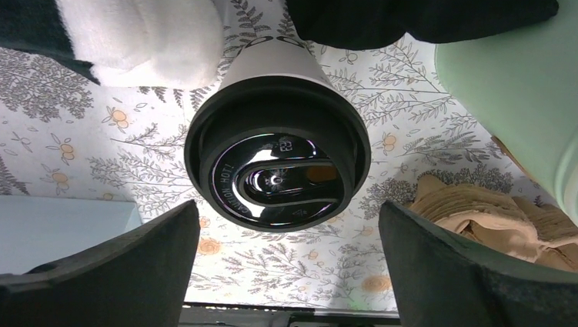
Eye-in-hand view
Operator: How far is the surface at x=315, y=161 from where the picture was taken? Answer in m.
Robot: 0.140 metres
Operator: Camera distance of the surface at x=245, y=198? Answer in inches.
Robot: 6.1 inches
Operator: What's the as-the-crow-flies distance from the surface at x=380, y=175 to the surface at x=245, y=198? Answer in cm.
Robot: 19.5 centimetres
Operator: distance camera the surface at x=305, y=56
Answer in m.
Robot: 0.207 metres
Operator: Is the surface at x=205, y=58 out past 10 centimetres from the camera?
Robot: Yes
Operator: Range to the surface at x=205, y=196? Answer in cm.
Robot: 15.6 centimetres
